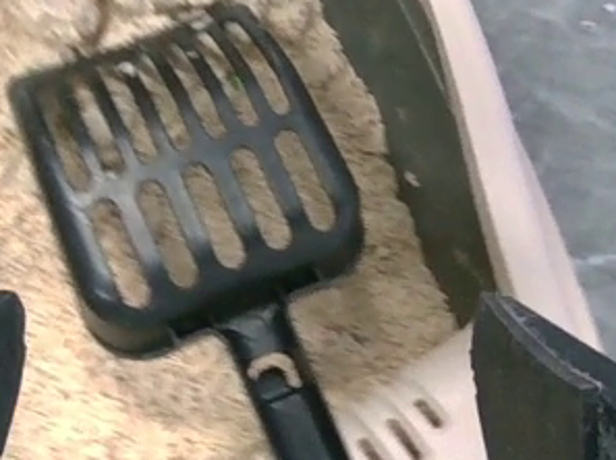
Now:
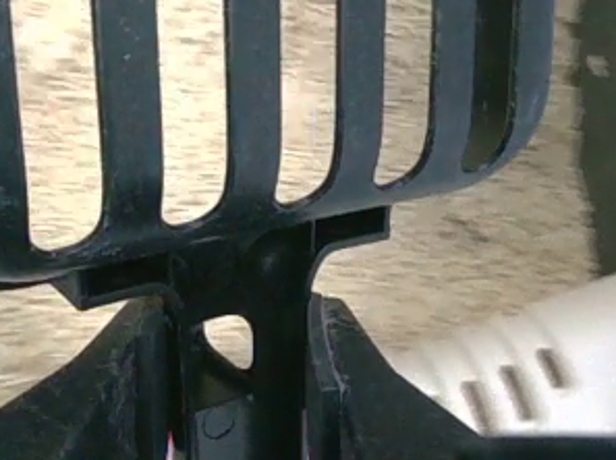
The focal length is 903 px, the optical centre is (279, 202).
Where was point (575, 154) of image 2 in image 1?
[421, 256]
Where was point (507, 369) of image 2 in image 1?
[391, 422]
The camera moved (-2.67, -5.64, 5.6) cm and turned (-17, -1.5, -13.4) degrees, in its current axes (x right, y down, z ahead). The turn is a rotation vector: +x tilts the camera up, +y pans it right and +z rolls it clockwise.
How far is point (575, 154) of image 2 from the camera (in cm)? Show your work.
In image 1: (421, 256)
Lens distortion: small
Without the rotation = (421, 256) rotated by (17, 1.5, 13.4) degrees = (464, 22)
Disparity in y = 22 − 154 = -132 px
Pixels from centre = 22 − 202 = -180 px
Depth = (focal length × move down − pixels from centre × move ahead) ÷ disparity = (903 × (-5.64) − (-180) × 5.6) ÷ (-132) = (-5092.92 − (-1008)) ÷ (-132) = -4084.92 ÷ (-132) = 30.9 cm
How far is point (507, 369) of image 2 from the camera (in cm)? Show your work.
In image 1: (391, 422)
Lens distortion: small
Without the rotation = (391, 422) rotated by (17, 1.5, 13.4) degrees = (389, 174)
Disparity in y = 174 − 369 = -195 px
Pixels from centre = 174 − 202 = -28 px
Depth = (focal length × move down − pixels from centre × move ahead) ÷ disparity = (903 × (-5.64) − (-28) × 5.6) ÷ (-195) = (-5092.92 − (-156.8)) ÷ (-195) = -4936.12 ÷ (-195) = 25.3 cm
